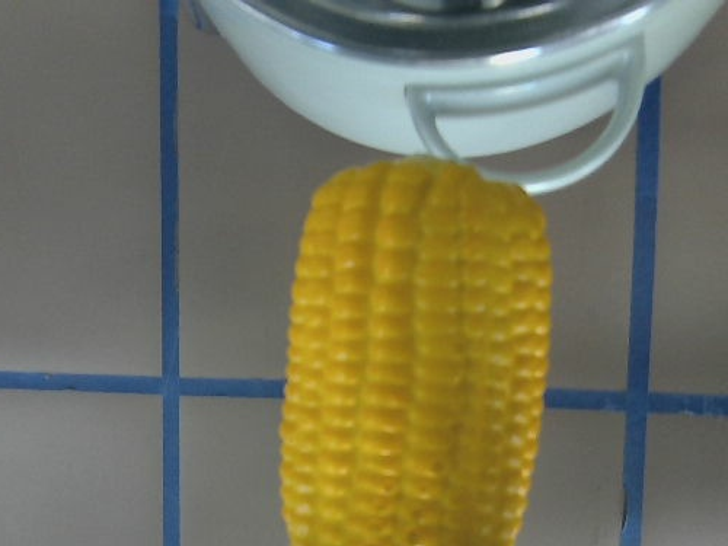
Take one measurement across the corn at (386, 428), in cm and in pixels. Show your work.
Physical size: about 4.8 cm
Endpoints: (283, 420), (537, 440)
Size in the image = sqrt((537 - 283)^2 + (440 - 420)^2) = 255 px
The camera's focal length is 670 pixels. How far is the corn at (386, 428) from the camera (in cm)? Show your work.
Depth = focal length * physical size / size in the image = 670 * 4.8 / 255 = 12.6 cm
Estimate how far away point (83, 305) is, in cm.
36.8
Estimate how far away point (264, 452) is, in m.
0.358
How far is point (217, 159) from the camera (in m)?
0.350
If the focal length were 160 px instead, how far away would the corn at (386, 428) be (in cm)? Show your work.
Depth = focal length * physical size / size in the image = 160 * 4.8 / 255 = 3.0 cm
